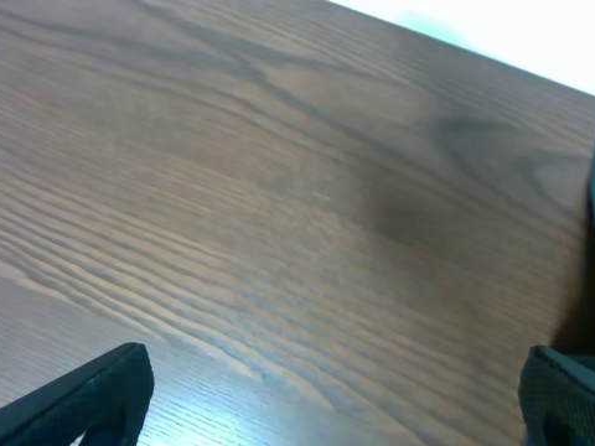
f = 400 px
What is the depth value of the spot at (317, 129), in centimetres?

36.5 cm or so.

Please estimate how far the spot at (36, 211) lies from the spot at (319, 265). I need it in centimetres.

24.1 cm

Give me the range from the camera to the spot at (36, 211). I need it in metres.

The depth is 0.354 m.

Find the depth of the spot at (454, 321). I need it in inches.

12.4 in or so.

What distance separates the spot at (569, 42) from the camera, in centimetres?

Around 34.5 cm.

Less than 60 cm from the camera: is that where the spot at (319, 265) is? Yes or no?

yes

